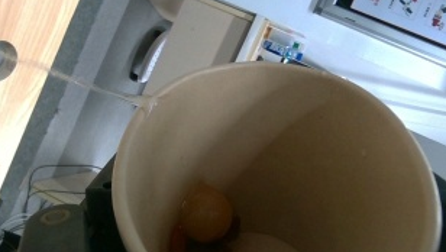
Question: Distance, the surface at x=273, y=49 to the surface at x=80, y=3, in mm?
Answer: 910 millimeters

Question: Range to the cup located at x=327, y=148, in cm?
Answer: 10.4 centimeters

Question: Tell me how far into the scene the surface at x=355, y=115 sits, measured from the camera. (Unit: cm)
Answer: 9.1 centimeters

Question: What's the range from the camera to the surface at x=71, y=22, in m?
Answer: 1.336 meters

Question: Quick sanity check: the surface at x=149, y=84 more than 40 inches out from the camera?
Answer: Yes

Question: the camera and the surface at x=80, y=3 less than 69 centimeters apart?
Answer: No

